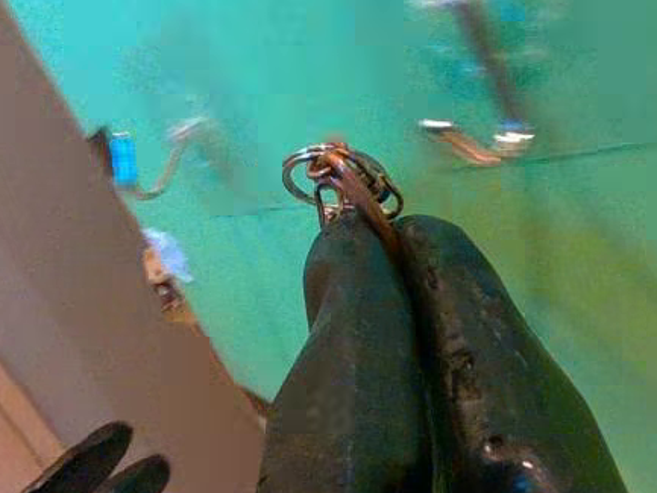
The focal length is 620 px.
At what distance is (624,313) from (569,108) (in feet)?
0.12

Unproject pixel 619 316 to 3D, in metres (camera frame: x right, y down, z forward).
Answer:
(0.050, 0.012, 0.104)

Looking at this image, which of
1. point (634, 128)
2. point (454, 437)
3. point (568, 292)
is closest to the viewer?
point (454, 437)

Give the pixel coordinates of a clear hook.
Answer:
(484, 81)

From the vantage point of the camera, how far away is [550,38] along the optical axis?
8.6 cm

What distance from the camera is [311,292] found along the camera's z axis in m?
0.08

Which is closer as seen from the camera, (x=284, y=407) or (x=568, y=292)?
(x=284, y=407)

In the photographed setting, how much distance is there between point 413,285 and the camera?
83 mm

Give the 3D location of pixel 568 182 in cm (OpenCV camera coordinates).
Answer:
(3.8, -1.0, 9.5)

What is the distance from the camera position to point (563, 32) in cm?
8.4

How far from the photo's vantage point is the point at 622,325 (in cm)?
10.5

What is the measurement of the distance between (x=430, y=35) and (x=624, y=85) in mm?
32

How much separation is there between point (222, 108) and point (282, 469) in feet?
0.38

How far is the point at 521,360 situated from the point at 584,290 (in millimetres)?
48

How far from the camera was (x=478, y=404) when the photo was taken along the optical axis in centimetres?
6.2

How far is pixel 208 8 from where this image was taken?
138 millimetres

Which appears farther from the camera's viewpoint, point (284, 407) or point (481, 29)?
point (481, 29)

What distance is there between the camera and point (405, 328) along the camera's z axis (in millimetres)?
73
